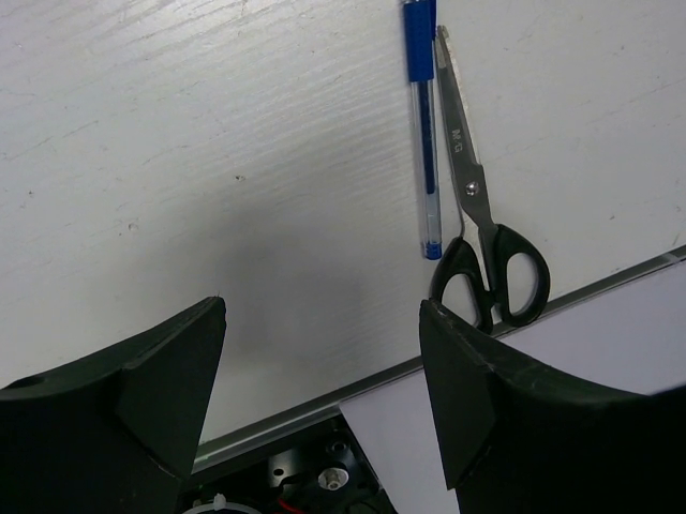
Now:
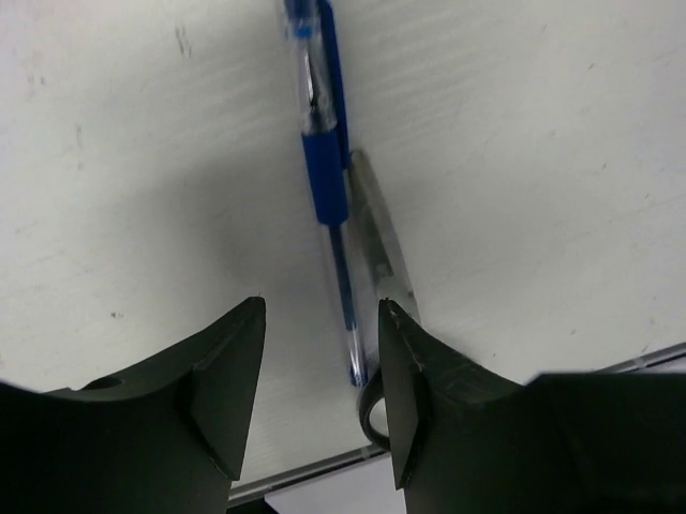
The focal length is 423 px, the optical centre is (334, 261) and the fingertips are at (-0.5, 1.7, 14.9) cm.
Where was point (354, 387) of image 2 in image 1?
[426, 260]
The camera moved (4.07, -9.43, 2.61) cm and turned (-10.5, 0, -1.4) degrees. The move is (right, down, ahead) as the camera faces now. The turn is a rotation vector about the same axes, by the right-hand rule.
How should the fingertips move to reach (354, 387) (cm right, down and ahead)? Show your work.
Same point in image 1: (426, 260)
Lens distortion: small
Without the rotation = (426, 260) rotated by (10.5, 0, 1.4) degrees = (429, 184)
Disparity in y = 184 - 387 = -203 px
Pixels from centre = 184 - 261 = -77 px
Depth = (focal length × move down - pixels from centre × move ahead) / disparity = (423 × (-9.43) - (-77) × 2.61) / (-203) = (-3988.89 - (-200.97)) / (-203) = -3787.92 / (-203) = 18.7 cm
Right of the camera = (x - centre x) × depth / focal length = (354 - 334) × 18.7 / 423 = 0.9 cm
Down from the camera = (y - centre y) × depth / focal length = (387 - 261) × 18.7 / 423 = 5.6 cm
Offset = (right, down, depth) - fingertips = (0.9, 5.6, 18.7) - (-0.5, 1.7, 14.9) = (1.4, 3.9, 3.8) cm
Is that point where the fingertips would close? no
